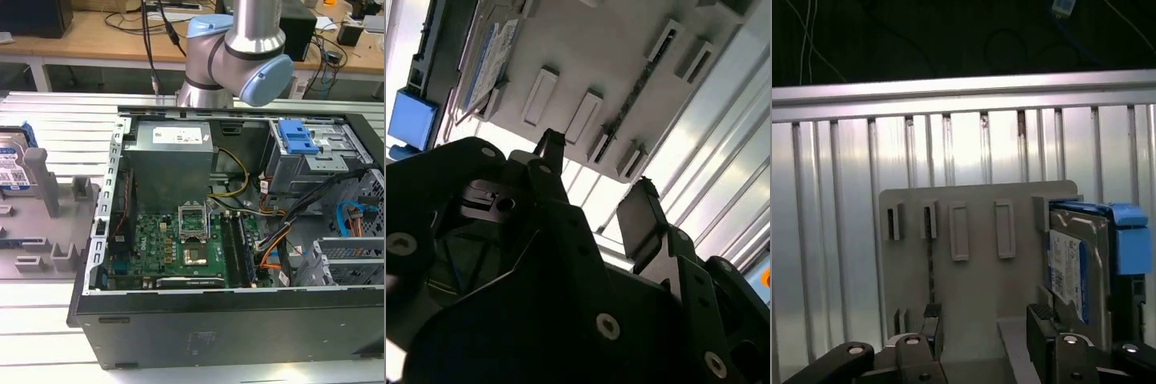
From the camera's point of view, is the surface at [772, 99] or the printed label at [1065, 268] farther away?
surface at [772, 99]
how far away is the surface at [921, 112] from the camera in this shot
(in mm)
339
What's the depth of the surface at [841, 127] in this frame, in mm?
337
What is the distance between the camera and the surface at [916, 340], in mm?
112
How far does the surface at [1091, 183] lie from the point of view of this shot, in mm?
341
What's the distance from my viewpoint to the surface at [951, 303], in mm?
331
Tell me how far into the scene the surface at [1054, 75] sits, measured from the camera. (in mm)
338
